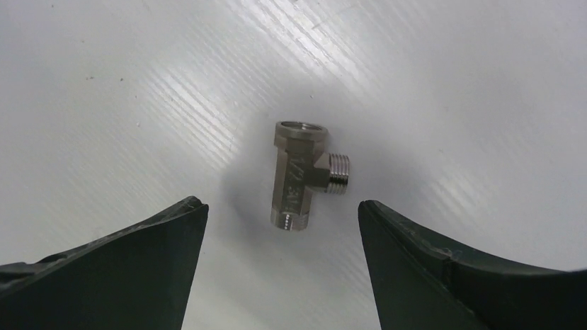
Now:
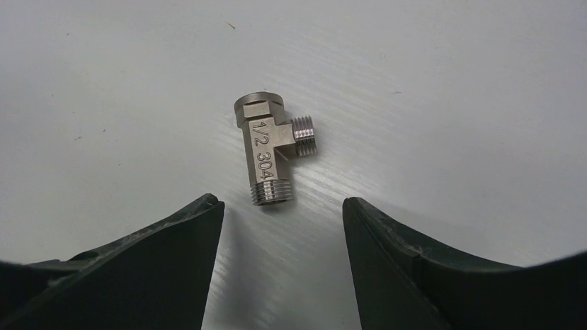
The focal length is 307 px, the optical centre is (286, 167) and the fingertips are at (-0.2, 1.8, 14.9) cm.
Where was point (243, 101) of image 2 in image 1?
[287, 134]
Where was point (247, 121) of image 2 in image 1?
[286, 153]
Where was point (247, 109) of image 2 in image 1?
[289, 142]
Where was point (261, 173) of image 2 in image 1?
[287, 206]
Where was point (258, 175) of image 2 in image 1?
[283, 208]
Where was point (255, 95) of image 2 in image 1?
[300, 132]
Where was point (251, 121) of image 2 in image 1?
[289, 154]
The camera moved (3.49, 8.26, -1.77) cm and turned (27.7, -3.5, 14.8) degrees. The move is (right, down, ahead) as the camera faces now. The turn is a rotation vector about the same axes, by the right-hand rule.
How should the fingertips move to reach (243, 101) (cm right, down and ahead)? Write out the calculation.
Match in image 1: (287, 134)
Lens distortion: small
Without the rotation = (287, 134) rotated by (-27.7, 3.5, -14.8) degrees = (318, 285)
Parallax in y = 285 − 101 = 184 px
Pixels from centre = 285 − 167 = 118 px
Depth = (focal length × move down − pixels from centre × move ahead) / parallax = (307 × 8.26 − 118 × (-1.77)) / 184 = (2535.82 − (-208.86)) / 184 = 2744.68 / 184 = 14.9 cm
Right of the camera = (x − centre x) × depth / focal length = (243 − 286) × 14.9 / 307 = -2.1 cm
Down from the camera = (y − centre y) × depth / focal length = (101 − 167) × 14.9 / 307 = -3.2 cm
Offset = (right, down, depth) − fingertips = (-2.1, -3.2, 14.9) − (-0.2, 1.8, 14.9) = (-1.9, -5.0, 0.0) cm
Between the fingers? no
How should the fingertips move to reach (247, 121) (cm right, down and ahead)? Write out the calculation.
Match in image 1: (286, 153)
Lens distortion: small
Without the rotation = (286, 153) rotated by (-27.7, 3.5, -14.8) degrees = (323, 307)
Parallax in y = 307 − 121 = 186 px
Pixels from centre = 307 − 167 = 140 px
Depth = (focal length × move down − pixels from centre × move ahead) / parallax = (307 × 8.26 − 140 × (-1.77)) / 186 = (2535.82 − (-247.8)) / 186 = 2783.62 / 186 = 15.0 cm
Right of the camera = (x − centre x) × depth / focal length = (247 − 286) × 15.0 / 307 = -1.9 cm
Down from the camera = (y − centre y) × depth / focal length = (121 − 167) × 15.0 / 307 = -2.2 cm
Offset = (right, down, depth) − fingertips = (-1.9, -2.2, 15.0) − (-0.2, 1.8, 14.9) = (-1.7, -4.0, 0.1) cm
Between the fingers? no
